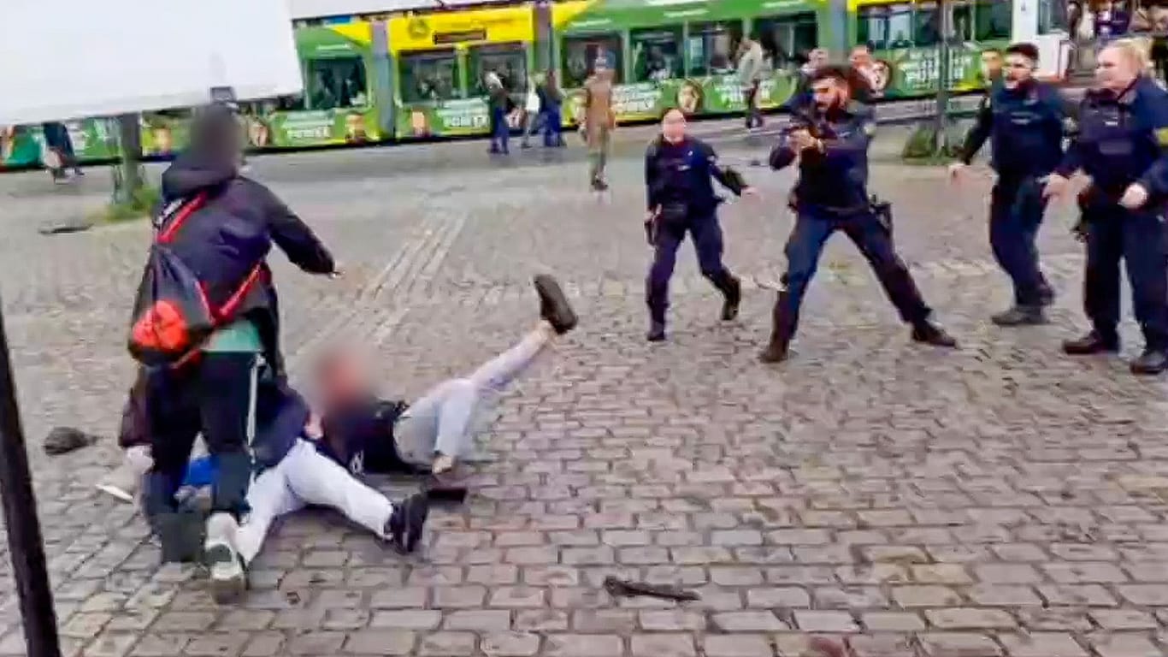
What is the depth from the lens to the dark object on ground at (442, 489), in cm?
535.5
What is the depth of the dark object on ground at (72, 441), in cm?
653.9
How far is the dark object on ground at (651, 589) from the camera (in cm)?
435.5
